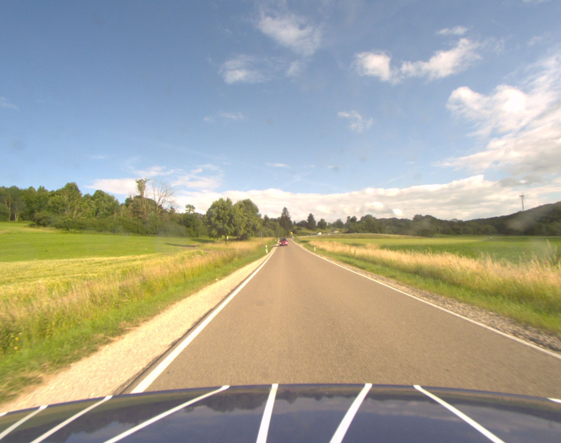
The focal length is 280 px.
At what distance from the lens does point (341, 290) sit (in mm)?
9297

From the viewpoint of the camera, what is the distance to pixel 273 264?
20.7 meters

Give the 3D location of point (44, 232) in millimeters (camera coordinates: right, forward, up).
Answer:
(-56713, 65265, -2583)

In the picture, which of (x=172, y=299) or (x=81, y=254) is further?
(x=81, y=254)

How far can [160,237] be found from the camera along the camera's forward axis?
246ft

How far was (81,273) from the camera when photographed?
16.2 meters

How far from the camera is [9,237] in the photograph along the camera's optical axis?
165ft

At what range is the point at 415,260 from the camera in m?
12.8

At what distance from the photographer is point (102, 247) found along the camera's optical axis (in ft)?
144

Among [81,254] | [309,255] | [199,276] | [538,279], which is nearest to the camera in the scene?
[538,279]

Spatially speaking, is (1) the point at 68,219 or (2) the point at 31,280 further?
(1) the point at 68,219

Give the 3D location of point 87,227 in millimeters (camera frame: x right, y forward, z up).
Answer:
(-51754, 72962, -1560)

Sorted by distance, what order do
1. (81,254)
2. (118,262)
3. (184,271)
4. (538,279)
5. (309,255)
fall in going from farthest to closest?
(81,254) → (309,255) → (118,262) → (184,271) → (538,279)

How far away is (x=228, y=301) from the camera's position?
25.9ft

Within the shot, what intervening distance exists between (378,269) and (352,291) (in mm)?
5417

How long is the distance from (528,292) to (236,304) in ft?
24.0

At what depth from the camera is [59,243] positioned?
46.5m

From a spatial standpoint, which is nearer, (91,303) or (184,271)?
(91,303)

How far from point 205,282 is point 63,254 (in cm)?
3225

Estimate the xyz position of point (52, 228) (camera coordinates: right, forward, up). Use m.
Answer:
(-58.58, 70.07, -1.68)

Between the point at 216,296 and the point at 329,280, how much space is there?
480cm

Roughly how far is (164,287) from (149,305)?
332 cm

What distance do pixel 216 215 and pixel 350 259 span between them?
3894 cm
